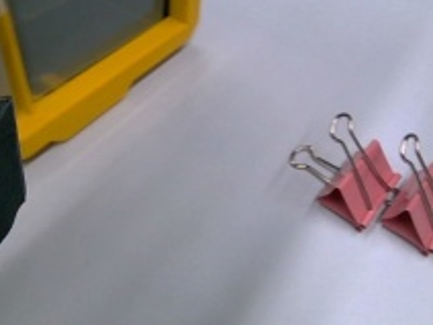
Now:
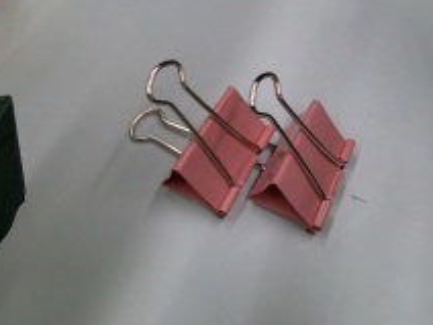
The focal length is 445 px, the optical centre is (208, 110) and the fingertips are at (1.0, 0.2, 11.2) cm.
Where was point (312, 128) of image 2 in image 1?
out of view
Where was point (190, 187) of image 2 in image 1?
[344, 202]
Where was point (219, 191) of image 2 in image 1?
[361, 210]
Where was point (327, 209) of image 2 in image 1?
out of view
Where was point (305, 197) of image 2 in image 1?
[424, 227]
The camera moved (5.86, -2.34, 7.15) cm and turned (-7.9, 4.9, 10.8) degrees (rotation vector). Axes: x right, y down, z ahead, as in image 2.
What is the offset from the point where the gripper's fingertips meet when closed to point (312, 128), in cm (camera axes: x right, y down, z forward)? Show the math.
Same point in image 1: out of view, so can't triangulate
Depth by eye ≈ 16.5 cm
Right of the camera = (x - centre x) · depth / focal length = (312 - 208) · 16.5 / 445 = 3.9 cm
Down from the camera = (y - centre y) · depth / focal length = (128 - 110) · 16.5 / 445 = 0.7 cm
From the fingertips = (right, down, depth) - fingertips = (3.9, 0.7, 16.5) - (1.0, 0.2, 11.2) = (2.9, 0.5, 5.3) cm
Between the fingers? no
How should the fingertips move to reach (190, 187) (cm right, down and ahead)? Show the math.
Same point in image 1: (344, 202)
Lens distortion: small
With the camera's turn undone = (344, 202) rotated by (7.9, -4.9, -10.8) degrees = (310, 116)
Shift in x = 310 - 190 = 120 px
Pixels from centre = 310 - 208 = 102 px
Depth = (focal length · move right - pixels from centre · move ahead) / shift = (445 · 5.86 - 102 · 7.15) / 120 = (2607.7 - 729.3) / 120 = 1878.4 / 120 = 15.7 cm
Right of the camera = (x - centre x) · depth / focal length = (190 - 208) · 15.7 / 445 = -0.6 cm
Down from the camera = (y - centre y) · depth / focal length = (187 - 110) · 15.7 / 445 = 2.7 cm
From the fingertips = (right, down, depth) - fingertips = (-0.6, 2.7, 15.7) - (1.0, 0.2, 11.2) = (-1.6, 2.5, 4.5) cm
Between the fingers? no
